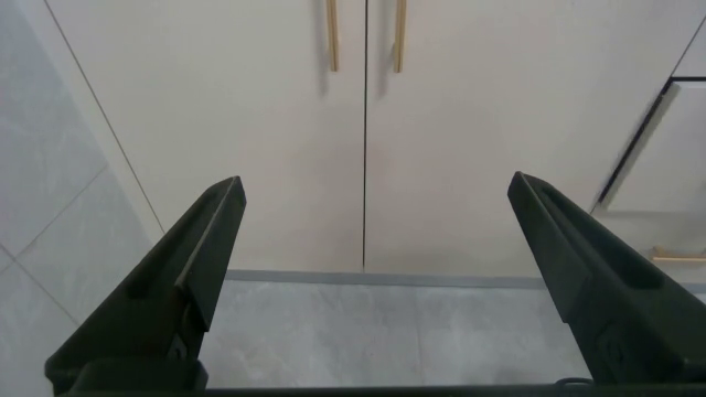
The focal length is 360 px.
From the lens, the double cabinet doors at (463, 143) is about 21.6 in away.
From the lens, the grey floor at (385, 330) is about 30.6 in away.
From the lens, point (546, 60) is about 18.1 in away.
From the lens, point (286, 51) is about 18.2 in away.
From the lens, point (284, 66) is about 18.8 in away.
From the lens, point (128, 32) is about 17.8 in away.
